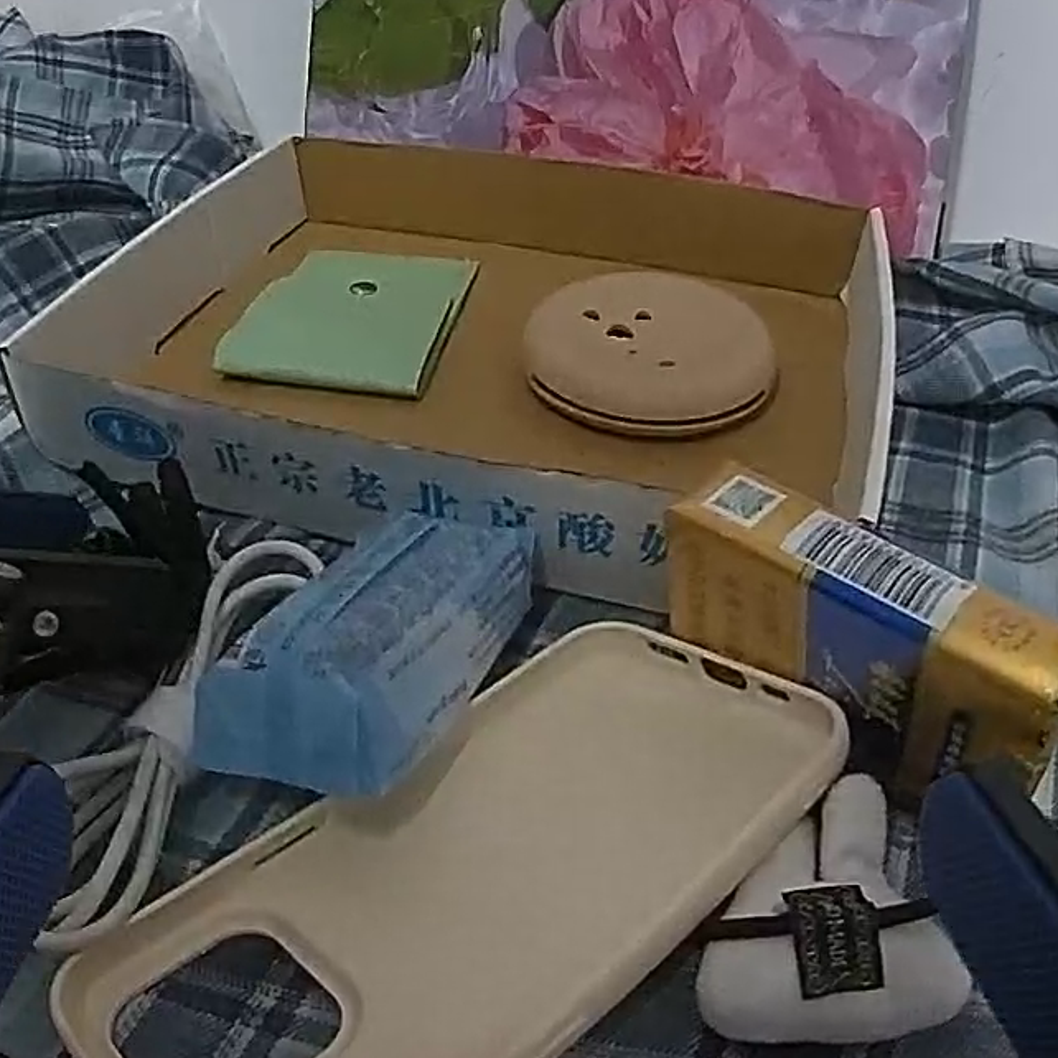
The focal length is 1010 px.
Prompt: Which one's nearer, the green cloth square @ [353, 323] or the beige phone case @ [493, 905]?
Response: The beige phone case.

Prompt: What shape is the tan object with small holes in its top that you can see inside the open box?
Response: Round and flat, like a disc

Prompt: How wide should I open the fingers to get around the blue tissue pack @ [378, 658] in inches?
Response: 1.6 in.

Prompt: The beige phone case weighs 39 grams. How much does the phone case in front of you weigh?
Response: The phone case weighs 39 grams.

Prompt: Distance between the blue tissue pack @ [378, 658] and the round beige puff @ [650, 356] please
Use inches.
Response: 6.1 in.

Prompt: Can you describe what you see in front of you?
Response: An open cardboard box holding a green square item and a tan disc sits on plaid fabric, with a beige phone case, a blue packet, a gold and blue box, a white cable and a white soft item in front of it, and a pink flower picture behind.

